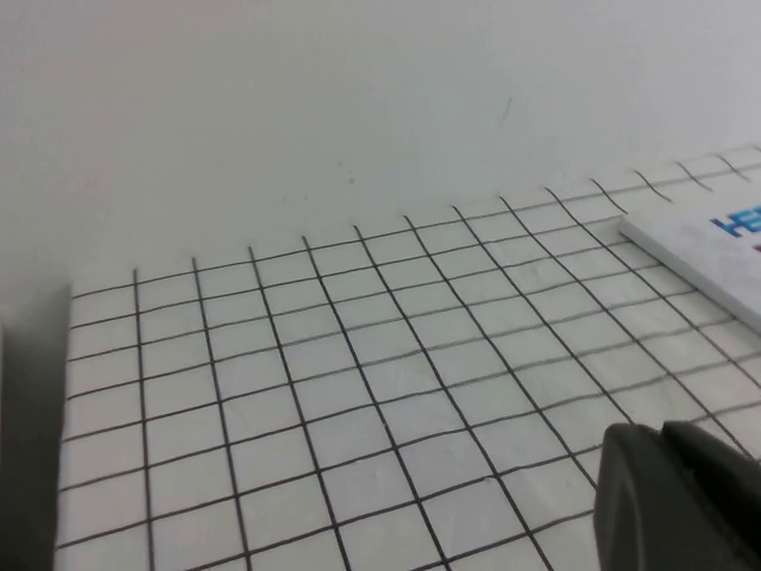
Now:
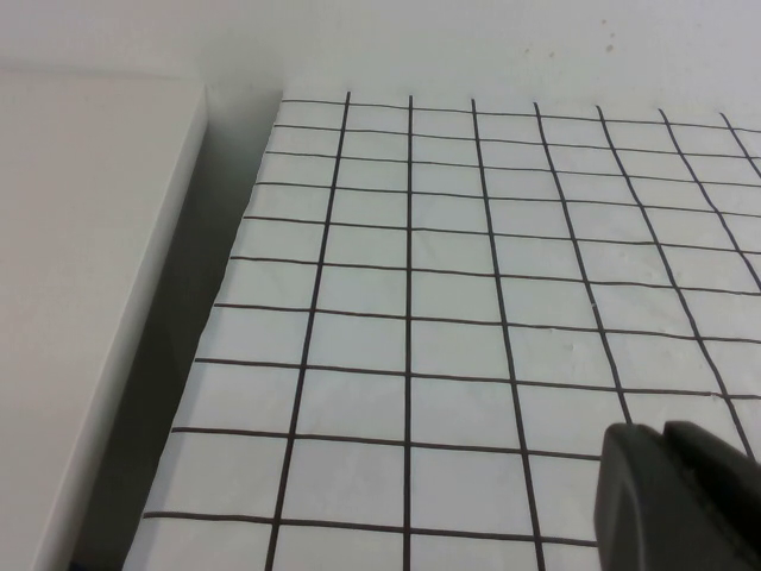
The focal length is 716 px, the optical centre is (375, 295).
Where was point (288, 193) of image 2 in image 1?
[100, 399]
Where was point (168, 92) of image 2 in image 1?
out of view
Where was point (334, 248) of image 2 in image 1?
[155, 445]
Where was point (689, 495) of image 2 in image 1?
on the gripper
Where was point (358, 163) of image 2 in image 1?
[159, 345]
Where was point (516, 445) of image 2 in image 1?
out of view
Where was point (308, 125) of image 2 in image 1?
[103, 319]
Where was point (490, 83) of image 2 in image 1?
[259, 232]
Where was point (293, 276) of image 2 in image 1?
[123, 490]
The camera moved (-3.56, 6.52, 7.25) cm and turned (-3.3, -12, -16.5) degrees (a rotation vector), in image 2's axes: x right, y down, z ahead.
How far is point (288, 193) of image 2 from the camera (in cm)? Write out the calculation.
Match in image 1: (100, 399)
Lens distortion: small
With the camera's turn undone = (100, 399) rotated by (3.3, 12, 16.5) degrees = (249, 296)
Shift in y = 296 - 193 = 103 px
Pixels from centre = 296 - 295 = 1 px
Depth = (focal length * move down - pixels from centre * move ahead) / shift = (716 * 6.52 - 1 * 7.25) / 103 = (4668.32 - 7.25) / 103 = 4661.07 / 103 = 45.3 cm
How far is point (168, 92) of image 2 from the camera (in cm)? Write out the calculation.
Match in image 1: out of view, so can't triangulate
Depth by eye ~ 55.5 cm
